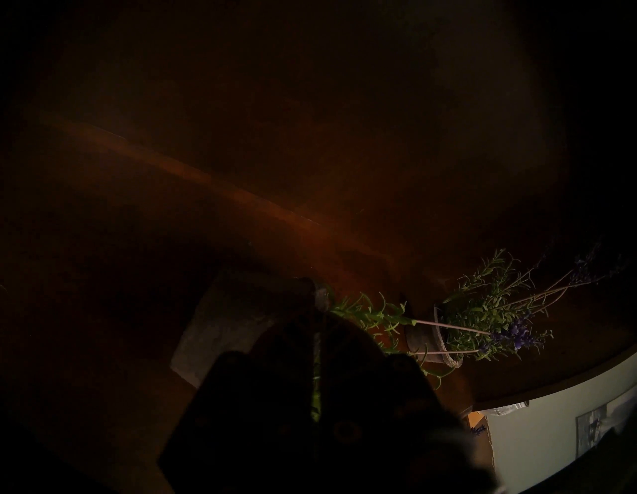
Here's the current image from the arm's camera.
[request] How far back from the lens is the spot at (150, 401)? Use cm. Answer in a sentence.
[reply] The distance between the lens and the spot at (150, 401) is 12.7 centimetres.
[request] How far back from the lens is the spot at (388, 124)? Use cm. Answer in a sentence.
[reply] The spot at (388, 124) sits 20.8 centimetres from the camera.
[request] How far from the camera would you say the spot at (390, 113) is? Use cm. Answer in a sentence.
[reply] From the viewpoint of this photo, the spot at (390, 113) is 19.9 centimetres away.
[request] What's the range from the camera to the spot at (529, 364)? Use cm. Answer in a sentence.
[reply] In camera coordinates, the spot at (529, 364) has a depth of 40.5 centimetres.
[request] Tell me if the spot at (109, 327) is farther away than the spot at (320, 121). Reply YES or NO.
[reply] NO.
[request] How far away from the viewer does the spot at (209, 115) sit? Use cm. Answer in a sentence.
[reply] The range from the camera to the spot at (209, 115) is 18.2 centimetres.
